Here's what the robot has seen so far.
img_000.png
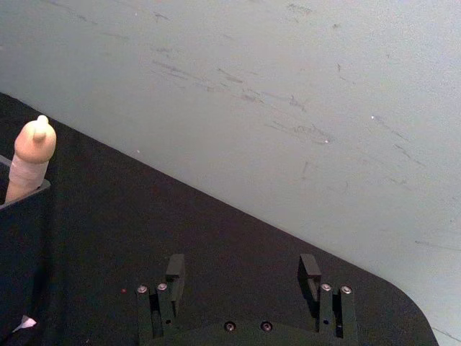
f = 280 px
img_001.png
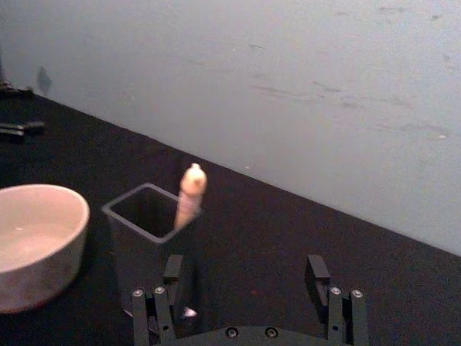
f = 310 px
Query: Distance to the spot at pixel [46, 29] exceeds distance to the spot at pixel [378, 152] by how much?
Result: 28.6 cm
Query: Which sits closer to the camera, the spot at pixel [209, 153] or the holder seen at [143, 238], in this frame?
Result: the holder seen at [143, 238]
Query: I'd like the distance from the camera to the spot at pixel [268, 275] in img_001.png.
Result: 35.3 cm
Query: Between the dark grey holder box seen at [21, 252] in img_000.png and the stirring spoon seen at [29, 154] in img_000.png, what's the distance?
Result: 6.8 cm
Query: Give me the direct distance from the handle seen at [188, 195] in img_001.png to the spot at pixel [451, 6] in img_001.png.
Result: 35.0 cm
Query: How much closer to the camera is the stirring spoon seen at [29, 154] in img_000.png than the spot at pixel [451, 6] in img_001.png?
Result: 18.6 cm
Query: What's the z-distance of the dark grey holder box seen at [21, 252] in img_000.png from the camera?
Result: 16.8 cm
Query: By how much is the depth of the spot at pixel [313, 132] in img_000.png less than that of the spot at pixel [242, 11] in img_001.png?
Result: 6.6 cm
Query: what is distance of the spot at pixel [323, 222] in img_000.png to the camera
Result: 42.4 cm
